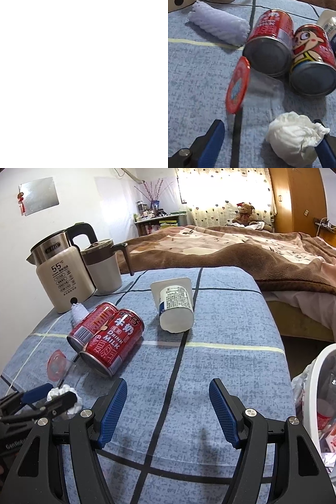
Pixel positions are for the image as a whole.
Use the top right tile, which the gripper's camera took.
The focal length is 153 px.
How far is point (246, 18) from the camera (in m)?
0.246
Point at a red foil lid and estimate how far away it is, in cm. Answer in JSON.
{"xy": [238, 86], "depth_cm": 11.6}
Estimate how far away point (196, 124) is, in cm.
11.5
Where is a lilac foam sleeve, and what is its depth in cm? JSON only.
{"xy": [219, 26], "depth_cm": 18.2}
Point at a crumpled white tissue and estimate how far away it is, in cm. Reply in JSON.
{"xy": [297, 143], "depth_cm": 9.0}
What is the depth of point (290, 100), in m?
0.153
